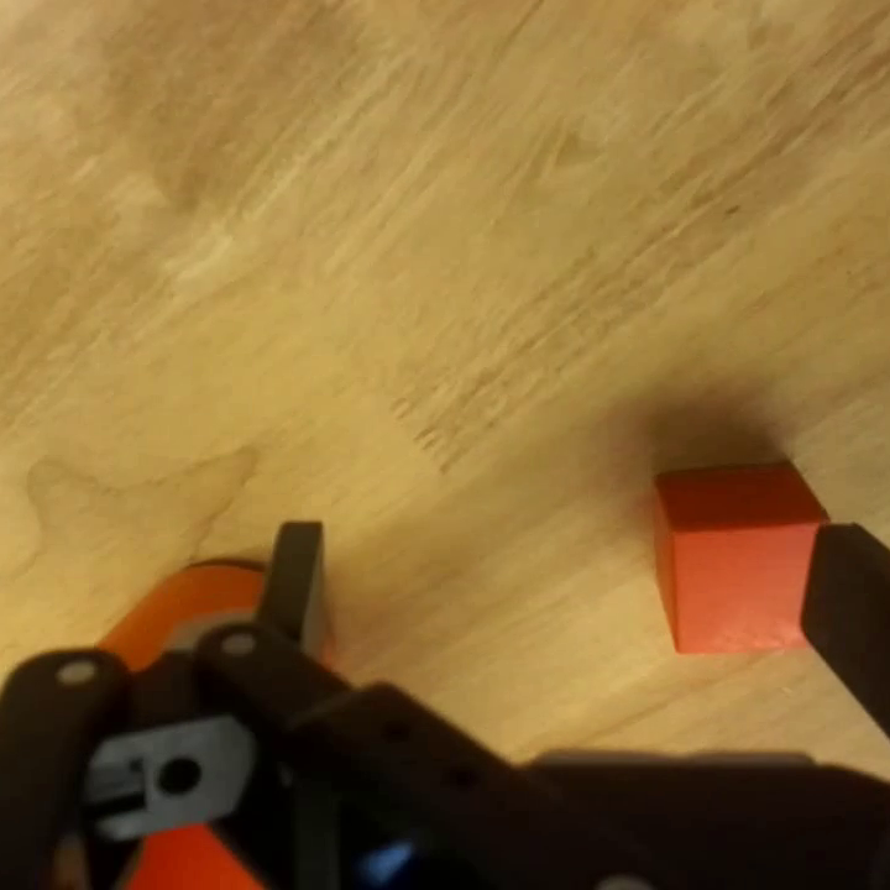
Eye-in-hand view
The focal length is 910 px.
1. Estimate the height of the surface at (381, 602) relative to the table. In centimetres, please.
~0.0 cm
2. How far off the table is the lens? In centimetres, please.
~20.4 cm
